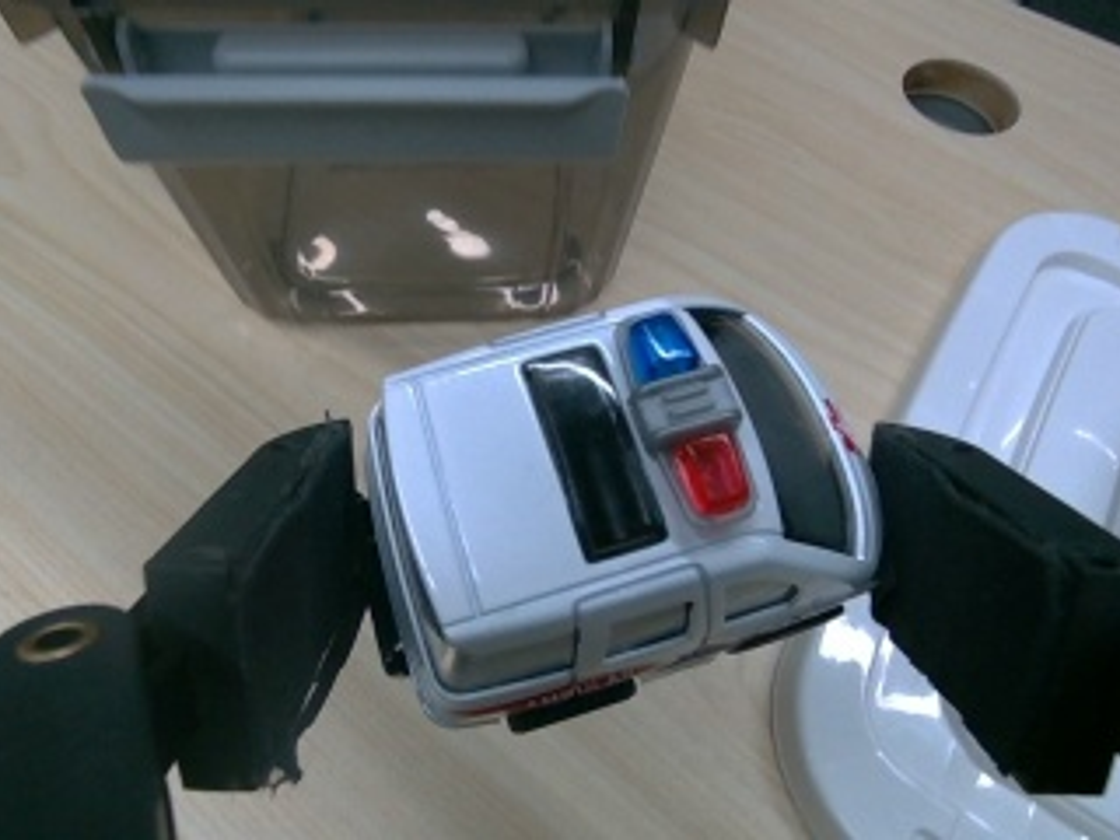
Of the white toy ambulance at pixel (628,502) and the bin at pixel (365,159), the one sitting further away is the bin.
For the white toy ambulance at pixel (628,502), the width is 51 millimetres.
